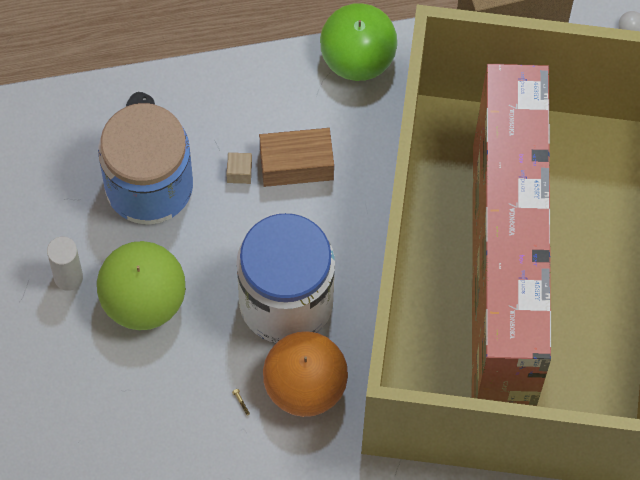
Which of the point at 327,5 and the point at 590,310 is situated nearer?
the point at 590,310

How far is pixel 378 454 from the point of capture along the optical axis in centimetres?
217.9

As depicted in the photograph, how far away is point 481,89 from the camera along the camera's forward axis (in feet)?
7.512

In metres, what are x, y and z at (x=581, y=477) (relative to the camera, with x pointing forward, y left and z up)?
(2.163, -0.239, -0.217)

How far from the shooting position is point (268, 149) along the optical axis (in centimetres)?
225.9

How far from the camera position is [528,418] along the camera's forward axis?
202.5 cm

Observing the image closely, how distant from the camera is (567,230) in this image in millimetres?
2267

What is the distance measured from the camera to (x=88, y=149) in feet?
7.536

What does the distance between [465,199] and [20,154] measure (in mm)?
432

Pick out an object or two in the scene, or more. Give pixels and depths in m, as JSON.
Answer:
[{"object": "jar", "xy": [285, 277], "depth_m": 2.118}]

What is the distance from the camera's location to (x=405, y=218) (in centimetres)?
227.0

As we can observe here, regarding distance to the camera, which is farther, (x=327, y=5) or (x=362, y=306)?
(x=327, y=5)

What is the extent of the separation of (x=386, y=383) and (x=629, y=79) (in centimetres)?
36.6

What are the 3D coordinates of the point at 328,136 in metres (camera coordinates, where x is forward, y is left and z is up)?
(2.264, -0.008, 0.099)

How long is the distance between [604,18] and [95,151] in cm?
52.2

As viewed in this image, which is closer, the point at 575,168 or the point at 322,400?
the point at 322,400

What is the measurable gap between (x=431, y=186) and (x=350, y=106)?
11.6cm

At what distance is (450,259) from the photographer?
7.397ft
